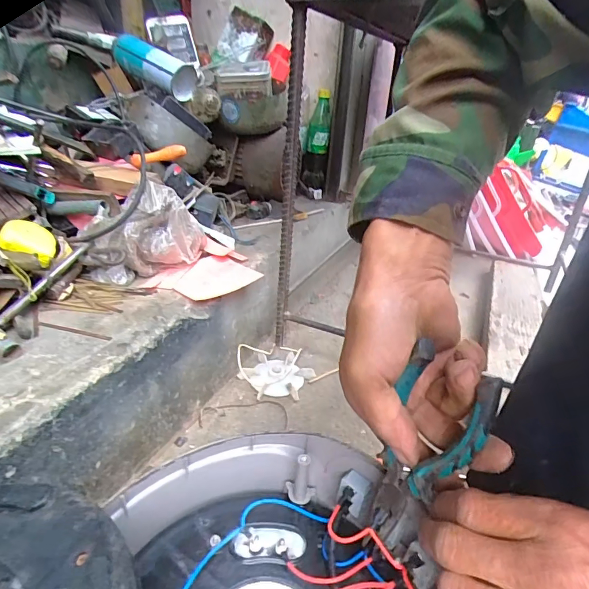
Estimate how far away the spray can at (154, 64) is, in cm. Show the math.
Endpoints: (112, 43), (196, 89)
Physical size: about 19.1 cm
Size in pixels = sqrt((196 - 112)^2 + (89 - 43)^2) = 96 px
Focal length: about 410 px
Distance = focal length * physical size / size in pixels = 410 * 19.1 / 96 = 81.6 cm
